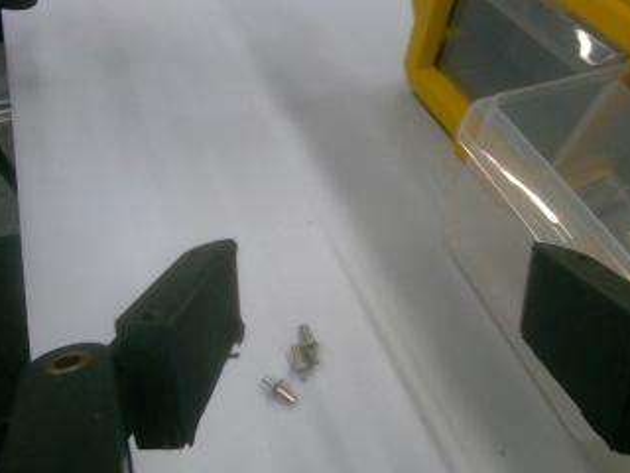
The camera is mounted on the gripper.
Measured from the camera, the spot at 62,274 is 21.8 centimetres away.
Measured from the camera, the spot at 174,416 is 6.9 centimetres away.
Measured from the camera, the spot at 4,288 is 29.6 centimetres away.
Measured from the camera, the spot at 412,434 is 18.4 centimetres away.
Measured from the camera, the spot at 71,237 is 23.1 centimetres away.
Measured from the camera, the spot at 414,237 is 24.5 centimetres away.
